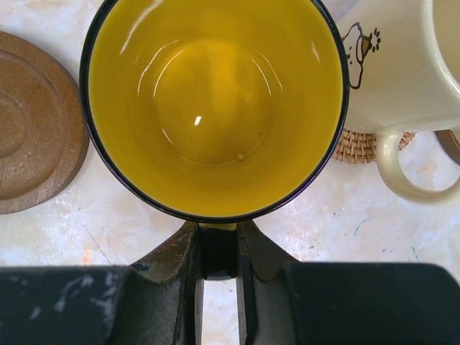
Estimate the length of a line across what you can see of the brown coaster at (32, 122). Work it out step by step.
Physical size ≈ 9.0 cm
Edges: (44, 52), (44, 201)
Size in the image = 201 − 52 = 149 px
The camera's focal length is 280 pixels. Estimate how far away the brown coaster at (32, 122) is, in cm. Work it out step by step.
Distance from the camera = focal length × physical size ÷ size in the image = 280 × 9.0 ÷ 149 = 16.9 cm
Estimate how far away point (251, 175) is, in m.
0.116
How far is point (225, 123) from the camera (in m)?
0.129
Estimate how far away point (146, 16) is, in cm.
9.7
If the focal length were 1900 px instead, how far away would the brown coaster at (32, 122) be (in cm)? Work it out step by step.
Distance from the camera = focal length × physical size ÷ size in the image = 1900 × 9.0 ÷ 149 = 114.8 cm
